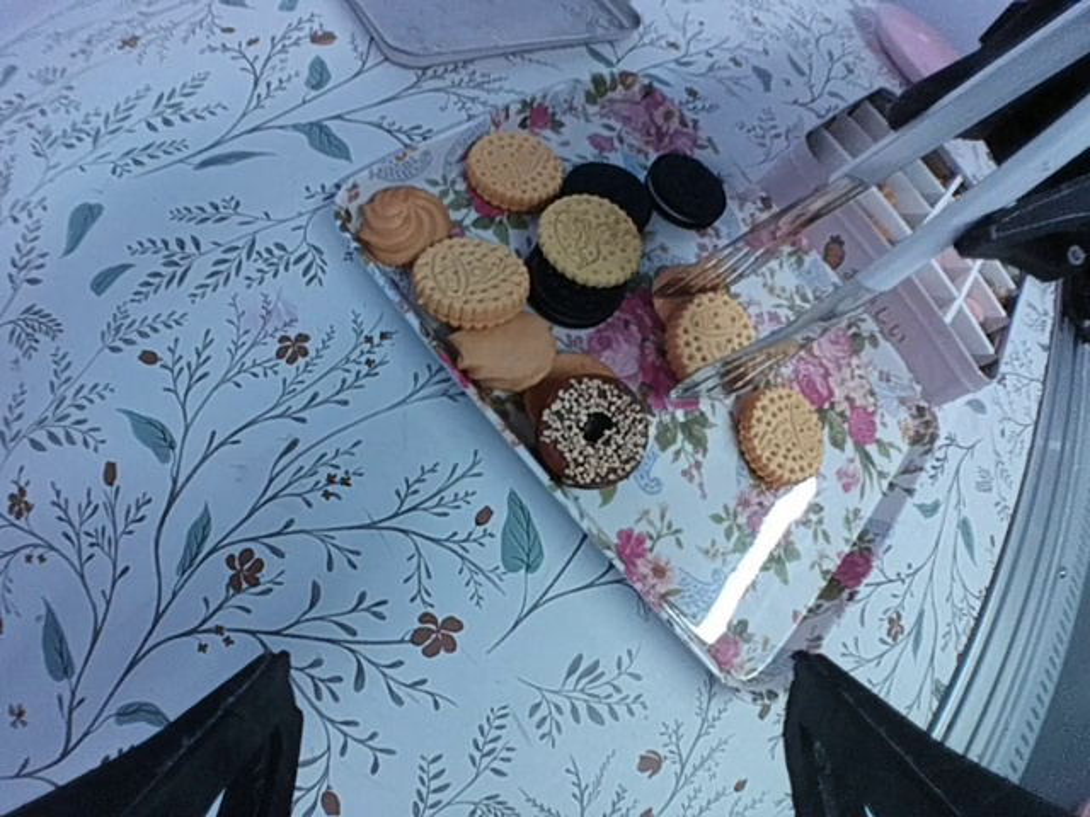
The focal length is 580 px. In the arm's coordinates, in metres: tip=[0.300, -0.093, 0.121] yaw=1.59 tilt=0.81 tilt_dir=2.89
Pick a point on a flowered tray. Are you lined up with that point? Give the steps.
Flowered tray: pixel (751, 569)
Going straight down, the gripper lands at: (455, 640)
Offset right in the image ≈ 0.131 m
Offset up in the image ≈ 0.025 m
Image right, in the arm's axes = (cos(yaw), sin(yaw)) = (cos(1.59), sin(1.59)) = (-0.019, 1.000)
Image up, in the arm's axes = (-sin(yaw), cos(yaw)) = (-1.000, -0.019)
Move = offset right × image right + offset up × image up = 0.131 × (-0.019, 1.000) + 0.025 × (-1.000, -0.019) = (-0.027, 0.131) m
New position = tip + move = (0.300, -0.093) + (-0.027, 0.131) = (0.273, 0.038) m
Distance to move = √((-0.027)² + 0.131²) = 0.134 m
Lined up (within 0.02 m)? 0.134 ≥ 0.02, so no
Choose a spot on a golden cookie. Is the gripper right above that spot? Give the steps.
Golden cookie: pixel (470, 281)
Going straight down, the gripper lands at: (455, 640)
Offset right in the image ≈ -0.002 m
Offset up in the image ≈ 0.137 m
Image right, in the arm's axes = (cos(yaw), sin(yaw)) = (cos(1.59), sin(1.59)) = (-0.019, 1.000)
Image up, in the arm's axes = (-sin(yaw), cos(yaw)) = (-1.000, -0.019)
Move = offset right × image right + offset up × image up = -0.002 × (-0.019, 1.000) + 0.137 × (-1.000, -0.019) = (-0.137, -0.005) m
New position = tip + move = (0.300, -0.093) + (-0.137, -0.005) = (0.163, -0.098) m
Distance to move = √((-0.137)² + (-0.005)²) = 0.137 m
Lined up (within 0.02 m)? 0.137 ≥ 0.02, so no
